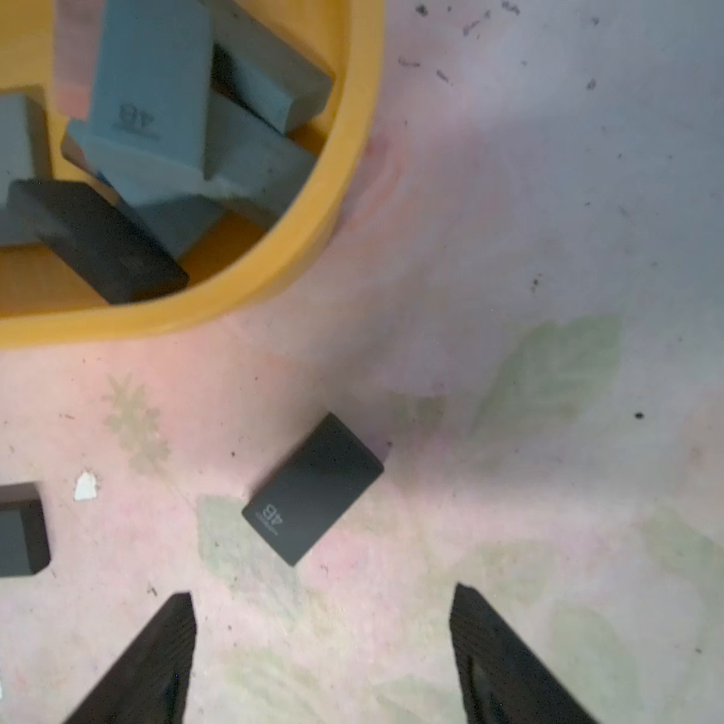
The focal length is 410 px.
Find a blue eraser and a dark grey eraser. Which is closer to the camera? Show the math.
Blue eraser: at (152, 71), depth ≈ 9.4 cm
Dark grey eraser: at (329, 471), depth ≈ 13.3 cm
Compare the depths: 9.4 < 13.3
Closer to the camera: blue eraser
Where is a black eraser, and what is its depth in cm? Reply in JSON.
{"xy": [112, 254], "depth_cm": 11.3}
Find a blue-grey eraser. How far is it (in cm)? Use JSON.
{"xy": [3, 122], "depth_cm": 13.4}
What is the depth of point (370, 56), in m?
0.070
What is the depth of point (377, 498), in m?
0.141
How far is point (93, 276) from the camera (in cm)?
11.1
